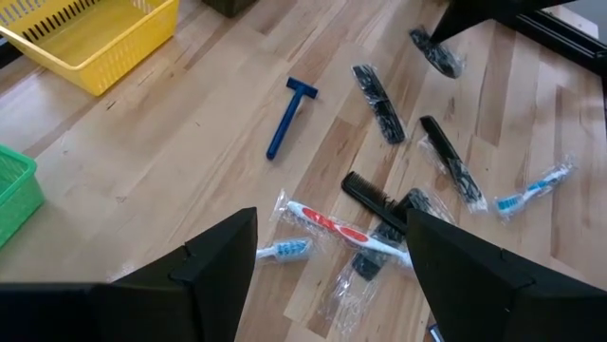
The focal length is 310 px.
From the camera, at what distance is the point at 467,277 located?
73mm

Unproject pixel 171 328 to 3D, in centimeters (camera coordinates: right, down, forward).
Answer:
(-2.3, 2.6, 5.2)

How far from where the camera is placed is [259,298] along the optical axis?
0.897ft

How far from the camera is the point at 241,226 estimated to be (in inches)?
3.47

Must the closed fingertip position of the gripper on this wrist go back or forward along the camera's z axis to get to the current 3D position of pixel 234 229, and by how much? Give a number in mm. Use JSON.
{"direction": "back", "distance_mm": 23}

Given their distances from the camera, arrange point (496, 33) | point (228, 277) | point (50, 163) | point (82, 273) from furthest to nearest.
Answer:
point (496, 33), point (50, 163), point (82, 273), point (228, 277)

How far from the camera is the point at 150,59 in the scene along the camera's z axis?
0.356 m

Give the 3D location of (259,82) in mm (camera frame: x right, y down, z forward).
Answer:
(-57, -114, 380)

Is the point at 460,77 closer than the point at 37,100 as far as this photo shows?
No

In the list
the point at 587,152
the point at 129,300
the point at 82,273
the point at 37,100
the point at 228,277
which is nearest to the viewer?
the point at 129,300

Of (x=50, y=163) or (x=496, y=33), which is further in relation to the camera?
(x=496, y=33)

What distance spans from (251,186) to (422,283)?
0.242 m

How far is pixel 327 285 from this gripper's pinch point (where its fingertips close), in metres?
0.202

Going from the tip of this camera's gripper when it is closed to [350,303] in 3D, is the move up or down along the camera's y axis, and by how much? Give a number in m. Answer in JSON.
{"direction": "down", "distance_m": 0.103}

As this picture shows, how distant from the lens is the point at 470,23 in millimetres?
373

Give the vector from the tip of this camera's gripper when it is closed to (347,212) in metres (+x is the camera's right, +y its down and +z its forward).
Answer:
(0.035, 0.022, 0.221)

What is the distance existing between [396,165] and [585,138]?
0.361 meters

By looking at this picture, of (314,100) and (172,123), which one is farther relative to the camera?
(314,100)

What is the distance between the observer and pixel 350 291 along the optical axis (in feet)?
0.966

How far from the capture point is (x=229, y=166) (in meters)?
0.322

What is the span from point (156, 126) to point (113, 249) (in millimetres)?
129

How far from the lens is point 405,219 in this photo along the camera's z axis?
1.101ft

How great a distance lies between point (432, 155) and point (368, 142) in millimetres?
89

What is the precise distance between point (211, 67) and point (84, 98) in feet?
0.453

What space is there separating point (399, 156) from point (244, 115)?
0.639 feet

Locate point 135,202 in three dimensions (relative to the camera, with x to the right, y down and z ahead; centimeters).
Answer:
(-15.8, 2.7, 28.4)

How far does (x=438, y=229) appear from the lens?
86mm
